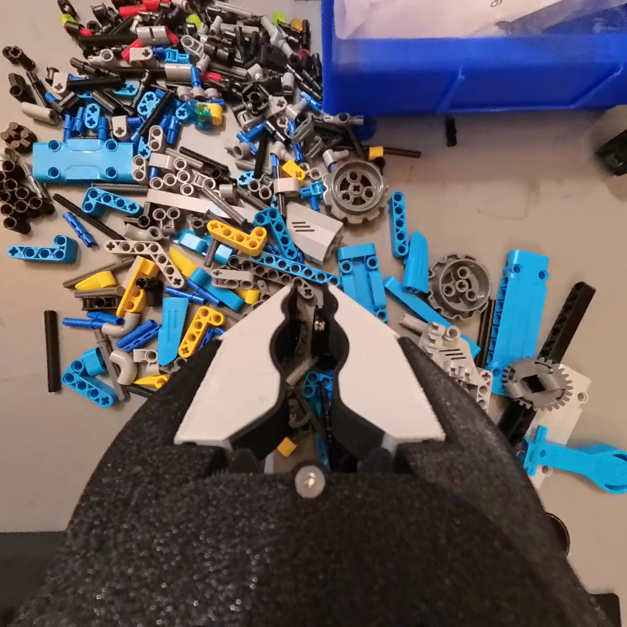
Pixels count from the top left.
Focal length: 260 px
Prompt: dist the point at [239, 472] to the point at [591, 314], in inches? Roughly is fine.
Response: 9

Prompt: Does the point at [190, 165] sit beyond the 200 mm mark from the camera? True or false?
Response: false

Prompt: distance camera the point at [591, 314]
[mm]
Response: 169

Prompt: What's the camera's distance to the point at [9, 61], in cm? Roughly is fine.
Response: 16

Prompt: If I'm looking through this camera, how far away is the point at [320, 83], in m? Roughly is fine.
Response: 0.17

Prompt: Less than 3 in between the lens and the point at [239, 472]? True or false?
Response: true

